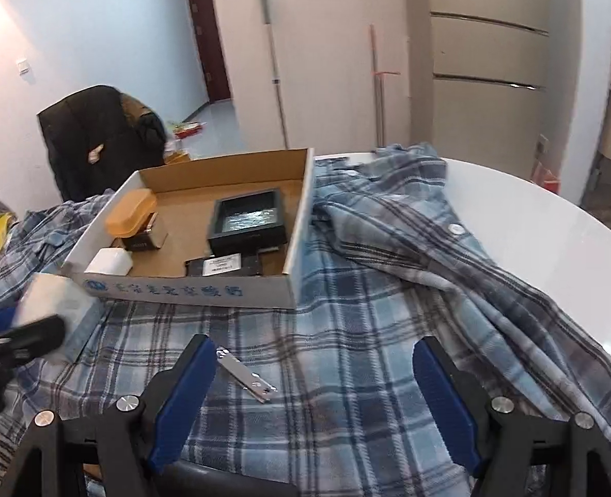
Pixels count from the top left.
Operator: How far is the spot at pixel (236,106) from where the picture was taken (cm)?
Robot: It's 159.8 cm away.
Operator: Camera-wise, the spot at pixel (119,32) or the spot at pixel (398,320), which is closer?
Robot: The spot at pixel (398,320) is closest.
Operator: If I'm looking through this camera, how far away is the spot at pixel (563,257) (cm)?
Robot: It's about 23.9 cm away.
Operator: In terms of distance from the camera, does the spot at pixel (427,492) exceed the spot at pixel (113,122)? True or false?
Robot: False
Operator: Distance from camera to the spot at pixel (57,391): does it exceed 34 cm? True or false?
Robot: False
